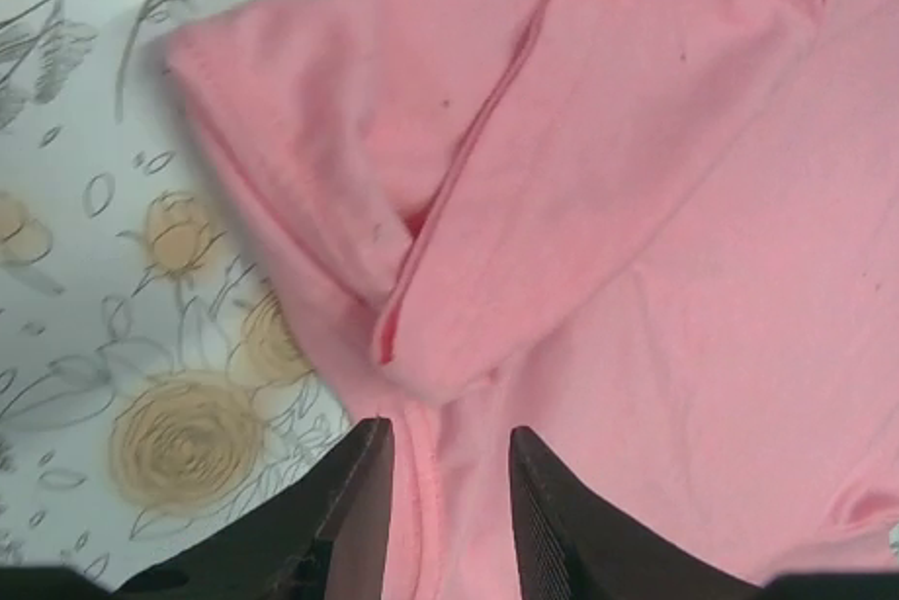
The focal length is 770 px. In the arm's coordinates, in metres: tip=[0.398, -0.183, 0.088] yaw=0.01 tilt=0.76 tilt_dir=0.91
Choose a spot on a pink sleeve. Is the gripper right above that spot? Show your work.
Pink sleeve: at (403, 114)
Spot straight below the gripper: (316, 344)
Gap right in the image ~ 0.021 m
Gap up in the image ~ 0.060 m
Image right, in the arm's axes = (cos(yaw), sin(yaw)) = (cos(0.01), sin(0.01)) = (1.000, 0.010)
Image up, in the arm's axes = (-sin(yaw), cos(yaw)) = (-0.010, 1.000)
Move = gap right * image right + gap up * image up = 0.021 * (1.000, 0.010) + 0.060 * (-0.010, 1.000) = (0.020, 0.060) m
Goal = tip + move = (0.398, -0.183) + (0.020, 0.060) = (0.418, -0.123) m
Length of the move = sqrt(0.020**2 + 0.060**2) = 0.063 m
Lined up (within 0.02 m)? 0.063 >= 0.02, so no
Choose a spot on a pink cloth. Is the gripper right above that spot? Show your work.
Pink cloth: at (686, 172)
Spot straight below the gripper: (316, 344)
Gap right in the image ~ 0.103 m
Gap up in the image ~ 0.043 m
Image right, in the arm's axes = (cos(yaw), sin(yaw)) = (cos(0.01), sin(0.01)) = (1.000, 0.010)
Image up, in the arm's axes = (-sin(yaw), cos(yaw)) = (-0.010, 1.000)
Move = gap right * image right + gap up * image up = 0.103 * (1.000, 0.010) + 0.043 * (-0.010, 1.000) = (0.103, 0.044) m
Goal = tip + move = (0.398, -0.183) + (0.103, 0.044) = (0.501, -0.139) m
Length of the move = sqrt(0.103**2 + 0.044**2) = 0.112 m
Lined up (within 0.02 m)? 0.112 >= 0.02, so no
